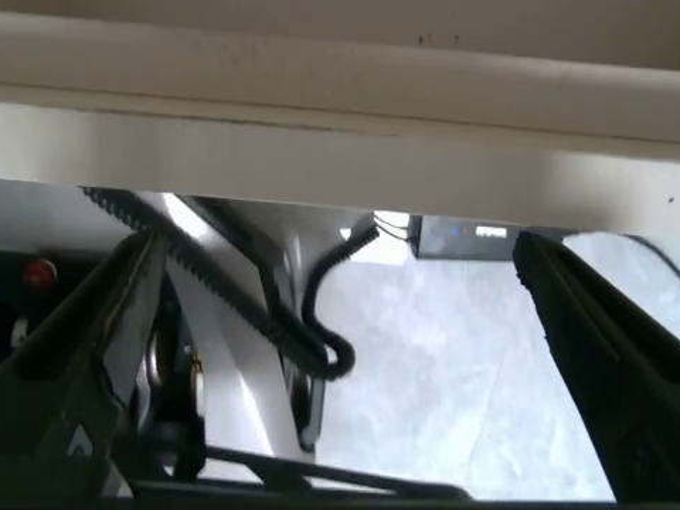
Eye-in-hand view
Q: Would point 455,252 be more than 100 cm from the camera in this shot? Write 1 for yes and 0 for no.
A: 0
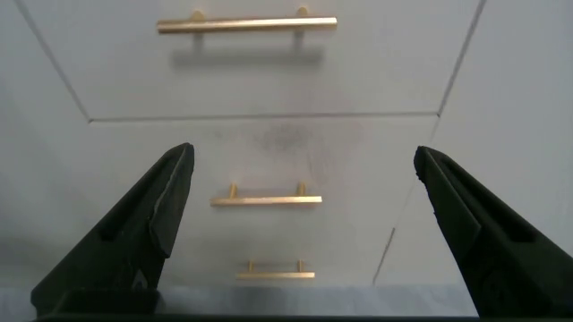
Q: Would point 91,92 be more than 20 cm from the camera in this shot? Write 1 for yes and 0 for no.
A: 1
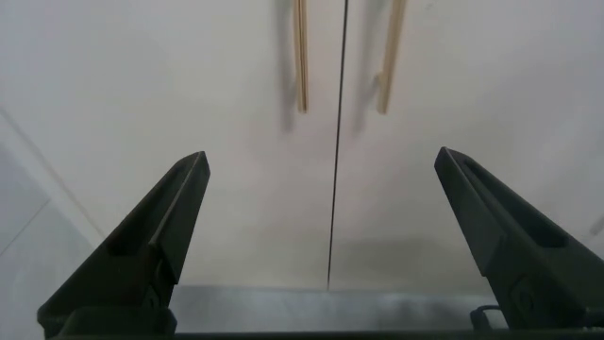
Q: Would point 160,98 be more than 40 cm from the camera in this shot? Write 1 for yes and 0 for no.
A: 0
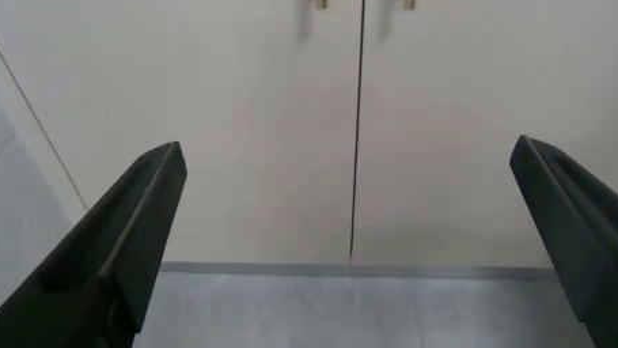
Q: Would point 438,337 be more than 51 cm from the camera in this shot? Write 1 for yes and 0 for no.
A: 1
